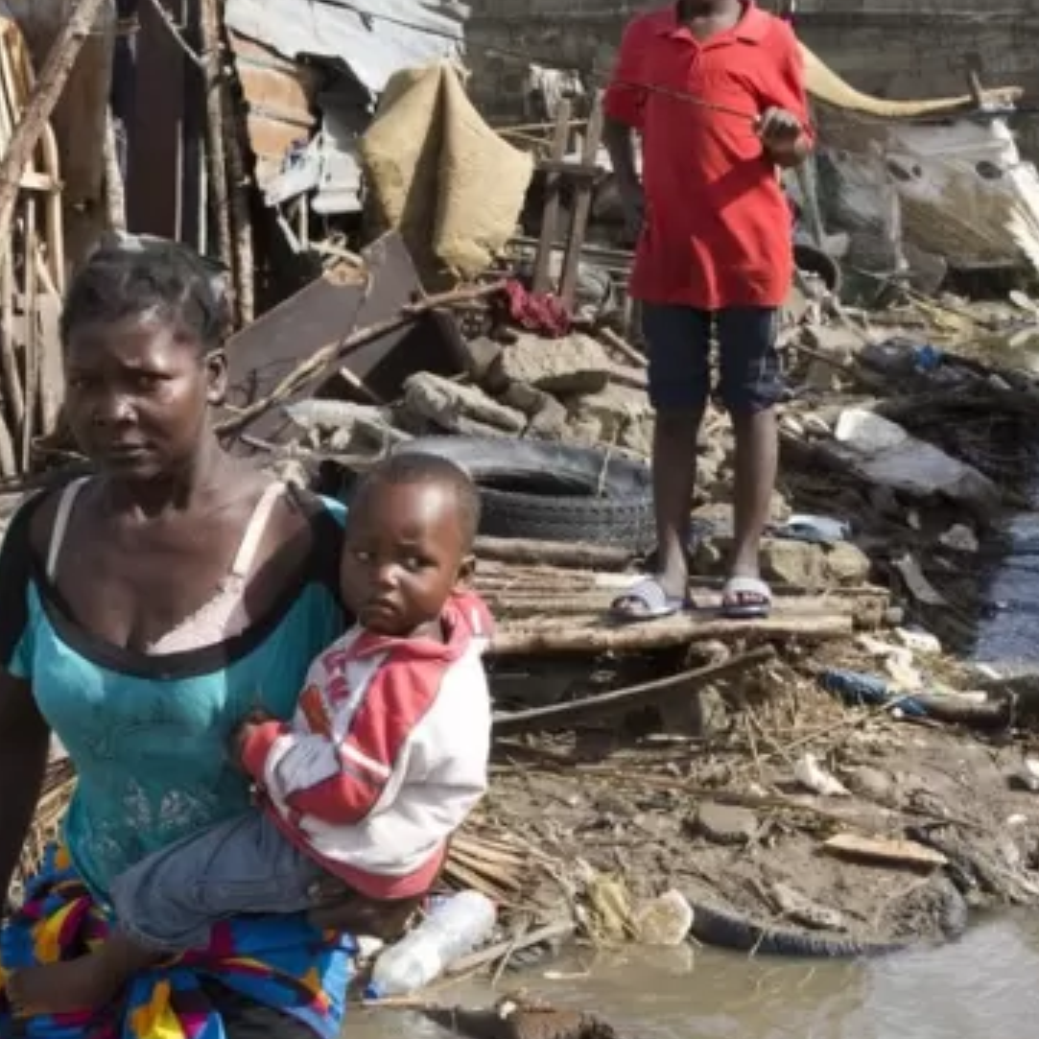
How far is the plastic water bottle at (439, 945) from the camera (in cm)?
550.0
